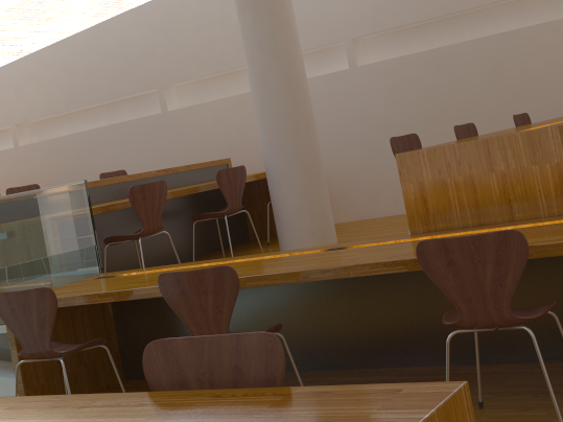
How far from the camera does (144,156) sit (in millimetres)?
9705

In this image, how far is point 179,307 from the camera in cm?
374

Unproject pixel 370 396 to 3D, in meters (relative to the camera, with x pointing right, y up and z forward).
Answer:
(0.16, -0.34, 1.72)

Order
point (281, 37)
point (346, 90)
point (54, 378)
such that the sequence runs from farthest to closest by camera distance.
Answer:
point (346, 90) > point (281, 37) > point (54, 378)

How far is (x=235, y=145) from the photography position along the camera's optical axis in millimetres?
9114

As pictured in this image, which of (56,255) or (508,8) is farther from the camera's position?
(508,8)

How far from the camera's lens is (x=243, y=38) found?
6.72 meters

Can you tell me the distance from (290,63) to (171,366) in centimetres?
470

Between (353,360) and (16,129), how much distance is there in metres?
7.16

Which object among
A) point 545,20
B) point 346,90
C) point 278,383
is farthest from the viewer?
point 346,90

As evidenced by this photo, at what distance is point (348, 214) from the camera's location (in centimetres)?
859

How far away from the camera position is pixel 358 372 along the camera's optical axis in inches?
176

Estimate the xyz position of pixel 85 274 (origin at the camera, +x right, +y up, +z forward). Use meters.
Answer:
(-1.10, -0.35, 5.22)

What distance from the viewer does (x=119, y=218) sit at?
7069 millimetres

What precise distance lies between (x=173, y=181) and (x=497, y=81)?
9.31ft

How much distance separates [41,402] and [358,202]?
21.3 ft

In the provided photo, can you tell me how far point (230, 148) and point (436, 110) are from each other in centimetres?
218

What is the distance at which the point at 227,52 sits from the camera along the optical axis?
902cm

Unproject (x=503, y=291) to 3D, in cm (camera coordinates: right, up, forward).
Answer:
(73, -26, 311)

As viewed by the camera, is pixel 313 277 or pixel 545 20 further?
pixel 545 20

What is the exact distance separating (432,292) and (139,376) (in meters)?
1.84

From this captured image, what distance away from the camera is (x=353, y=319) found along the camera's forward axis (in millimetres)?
4493

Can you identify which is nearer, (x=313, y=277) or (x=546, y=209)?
(x=313, y=277)
